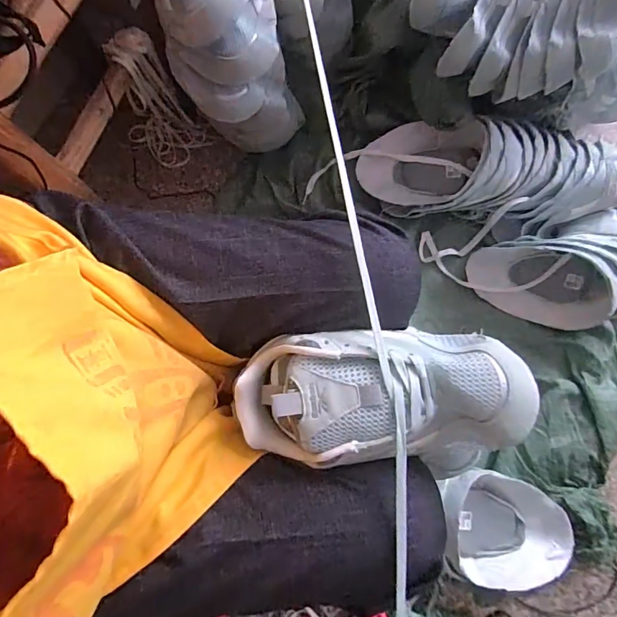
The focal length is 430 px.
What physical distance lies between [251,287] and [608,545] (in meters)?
0.742

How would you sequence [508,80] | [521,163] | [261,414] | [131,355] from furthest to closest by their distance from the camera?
[521,163] → [508,80] → [261,414] → [131,355]

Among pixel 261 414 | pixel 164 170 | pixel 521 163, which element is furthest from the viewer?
pixel 164 170

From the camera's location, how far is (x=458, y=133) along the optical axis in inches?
28.00

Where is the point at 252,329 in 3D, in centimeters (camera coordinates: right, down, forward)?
(-4.7, 1.7, 36.6)

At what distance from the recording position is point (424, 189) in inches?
29.92

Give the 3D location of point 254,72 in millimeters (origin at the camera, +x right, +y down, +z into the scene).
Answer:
(-73, -322, 564)

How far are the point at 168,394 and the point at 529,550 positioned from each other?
2.146ft

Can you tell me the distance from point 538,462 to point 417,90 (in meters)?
0.671

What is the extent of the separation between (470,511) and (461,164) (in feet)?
1.864

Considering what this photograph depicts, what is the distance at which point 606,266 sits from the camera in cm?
67.7

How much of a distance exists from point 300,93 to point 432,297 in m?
0.461

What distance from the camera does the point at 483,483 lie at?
0.695 m

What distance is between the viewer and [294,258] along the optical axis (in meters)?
0.354

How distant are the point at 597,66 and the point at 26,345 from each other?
70.9cm

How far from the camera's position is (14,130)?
1.497 feet

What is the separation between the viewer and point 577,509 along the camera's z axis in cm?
72.7

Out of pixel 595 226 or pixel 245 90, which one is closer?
pixel 245 90

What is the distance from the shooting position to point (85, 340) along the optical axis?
0.271 m

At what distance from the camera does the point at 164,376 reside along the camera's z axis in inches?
13.38

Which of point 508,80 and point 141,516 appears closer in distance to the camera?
point 141,516

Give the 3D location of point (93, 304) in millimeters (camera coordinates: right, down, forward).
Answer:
(-140, -3, 282)

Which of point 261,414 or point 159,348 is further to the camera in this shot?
point 261,414
